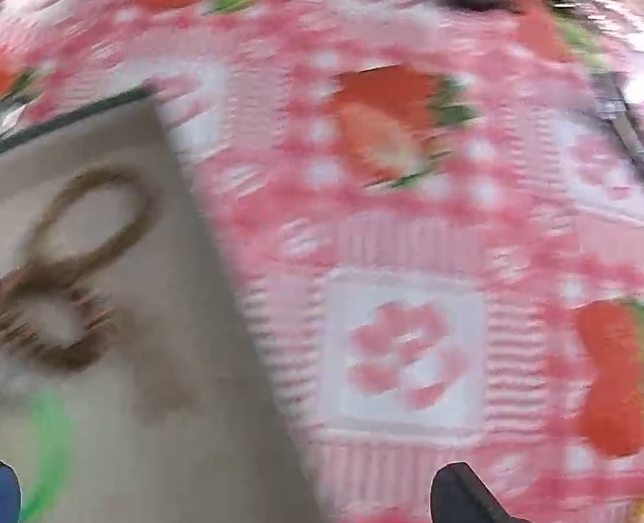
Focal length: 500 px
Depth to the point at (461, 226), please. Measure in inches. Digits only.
9.0
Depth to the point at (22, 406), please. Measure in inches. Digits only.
6.6
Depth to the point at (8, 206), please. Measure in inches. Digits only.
8.1
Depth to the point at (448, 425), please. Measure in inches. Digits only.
7.5
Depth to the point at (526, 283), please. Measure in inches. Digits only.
8.7
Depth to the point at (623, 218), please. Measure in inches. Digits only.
9.7
